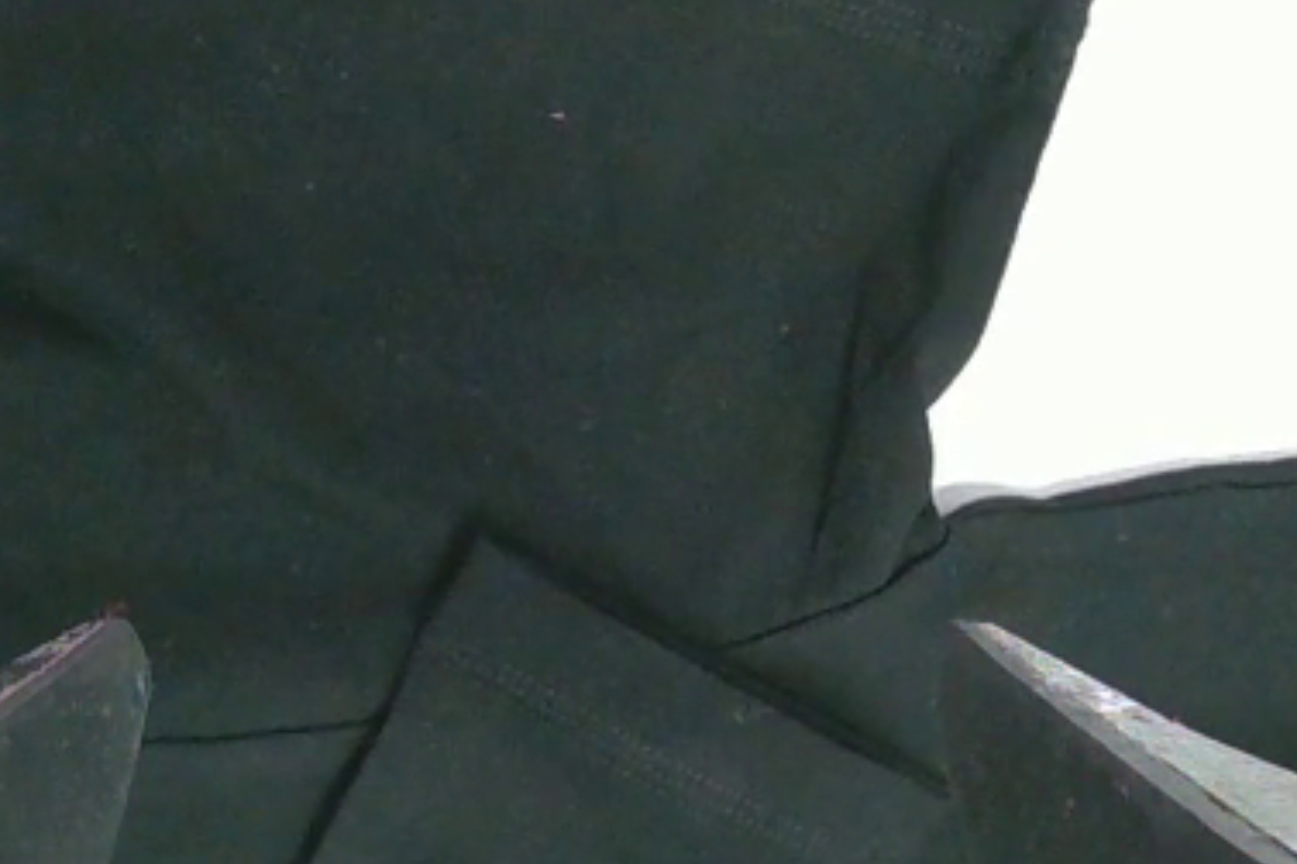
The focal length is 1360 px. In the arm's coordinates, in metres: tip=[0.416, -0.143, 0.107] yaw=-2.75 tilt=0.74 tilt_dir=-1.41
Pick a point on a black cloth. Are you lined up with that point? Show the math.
Black cloth: pixel (466, 177)
Spot straight below the gripper: (438, 512)
Error right in the image ~ 0.005 m
Error up in the image ~ 0.057 m
Image right, in the arm's axes = (cos(yaw), sin(yaw)) = (cos(-2.75), sin(-2.75)) = (-0.924, -0.382)
Image up, in the arm's axes = (-sin(yaw), cos(yaw)) = (0.382, -0.924)
Move = error right * image right + error up * image up = 0.005 * (-0.924, -0.382) + 0.057 * (0.382, -0.924) = (0.017, -0.055) m
New position = tip + move = (0.416, -0.143) + (0.017, -0.055) = (0.433, -0.198) m
Distance to move = sqrt(0.017**2 + (-0.055)**2) = 0.058 m
Lined up (within 0.02 m)? 0.058 >= 0.02, so no
